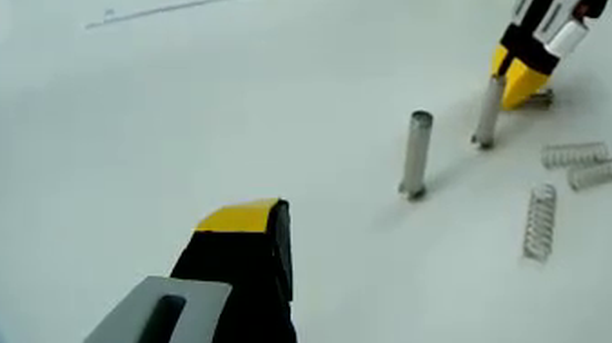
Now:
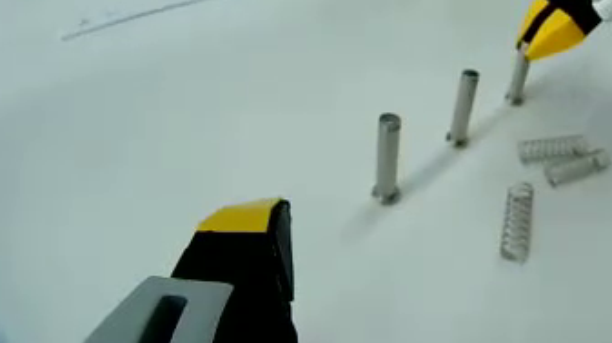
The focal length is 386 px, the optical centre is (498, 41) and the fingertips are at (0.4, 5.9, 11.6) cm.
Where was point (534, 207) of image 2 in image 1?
[557, 210]
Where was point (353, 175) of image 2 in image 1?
[375, 174]
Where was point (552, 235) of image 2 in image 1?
[573, 238]
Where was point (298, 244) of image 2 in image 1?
[300, 243]
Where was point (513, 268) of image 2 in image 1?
[533, 268]
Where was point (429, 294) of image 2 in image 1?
[451, 290]
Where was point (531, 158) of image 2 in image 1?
[553, 163]
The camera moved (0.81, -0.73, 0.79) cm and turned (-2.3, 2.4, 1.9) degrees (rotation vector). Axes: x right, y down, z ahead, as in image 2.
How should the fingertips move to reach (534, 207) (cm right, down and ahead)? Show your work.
Same point in image 1: (557, 210)
Lens distortion: large, but it mostly cancels out here
With the camera's turn undone = (557, 210) rotated by (2.3, -2.4, -1.9) degrees = (545, 189)
Shift in y = 189 − 207 = -18 px
Pixels from centre = 189 − 41 = 148 px
Depth = (focal length × move down − pixels from centre × move ahead) / shift = (386 × (-0.73) − 148 × 0.79) / (-18) = (-281.78 − 116.92) / (-18) = -398.7 / (-18) = 22.1 cm
Right of the camera ≈ 2.3 cm
Down from the camera ≈ 10.3 cm
Offset = (right, down, depth) − fingertips = (2.3, 10.3, 22.1) − (0.4, 5.9, 11.6) = (1.9, 4.4, 10.5) cm
Between the fingers? no
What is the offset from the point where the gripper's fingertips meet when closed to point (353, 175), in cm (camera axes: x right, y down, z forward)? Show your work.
Same point in image 1: (375, 174)
Lens distortion: too large to triangulate
Estimated depth ≈ 21.8 cm
Right of the camera ≈ -9.0 cm
Down from the camera ≈ 8.3 cm
Offset = (right, down, depth) − fingertips = (-9.0, 8.3, 21.8) − (0.4, 5.9, 11.6) = (-9.4, 2.4, 10.2) cm
Between the fingers? no
